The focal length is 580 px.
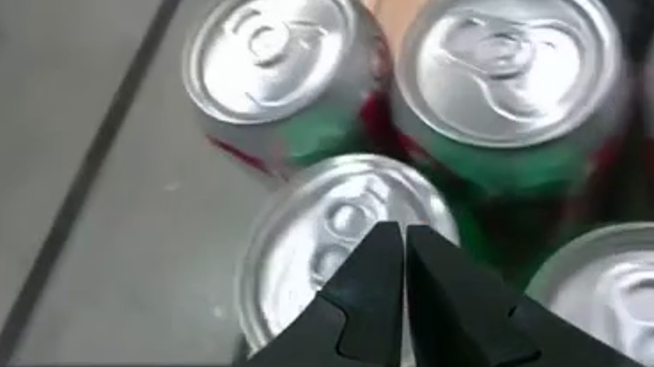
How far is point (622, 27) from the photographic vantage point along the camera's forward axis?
199mm

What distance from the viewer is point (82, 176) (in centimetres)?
165.1

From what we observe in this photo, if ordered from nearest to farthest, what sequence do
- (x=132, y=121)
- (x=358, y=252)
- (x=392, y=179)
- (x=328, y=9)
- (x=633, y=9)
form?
(x=358, y=252) < (x=392, y=179) < (x=328, y=9) < (x=633, y=9) < (x=132, y=121)

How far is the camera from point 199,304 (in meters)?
1.404

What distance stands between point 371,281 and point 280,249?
0.183ft

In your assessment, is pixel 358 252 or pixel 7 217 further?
pixel 7 217

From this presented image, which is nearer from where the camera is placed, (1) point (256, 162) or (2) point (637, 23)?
(1) point (256, 162)

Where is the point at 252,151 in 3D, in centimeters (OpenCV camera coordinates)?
(-2.1, -0.9, 16.8)

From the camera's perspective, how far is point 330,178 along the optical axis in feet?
0.453

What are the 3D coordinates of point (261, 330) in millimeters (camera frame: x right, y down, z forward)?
(-14, 32, 126)

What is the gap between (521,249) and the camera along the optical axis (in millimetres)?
171

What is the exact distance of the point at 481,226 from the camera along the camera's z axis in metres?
0.159

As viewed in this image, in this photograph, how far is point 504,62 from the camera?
0.139 m

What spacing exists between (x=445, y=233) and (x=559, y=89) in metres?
0.044

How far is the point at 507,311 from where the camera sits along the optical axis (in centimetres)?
7.0

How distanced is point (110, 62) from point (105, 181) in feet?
1.308

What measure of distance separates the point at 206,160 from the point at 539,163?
4.763ft

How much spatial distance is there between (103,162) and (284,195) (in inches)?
64.18

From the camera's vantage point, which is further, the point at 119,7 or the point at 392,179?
the point at 119,7

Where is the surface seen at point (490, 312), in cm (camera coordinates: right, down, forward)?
(2.0, 1.6, 7.0)

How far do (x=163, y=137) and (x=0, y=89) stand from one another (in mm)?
692

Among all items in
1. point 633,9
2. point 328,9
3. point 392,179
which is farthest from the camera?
point 633,9

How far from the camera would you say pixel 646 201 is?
16.4cm
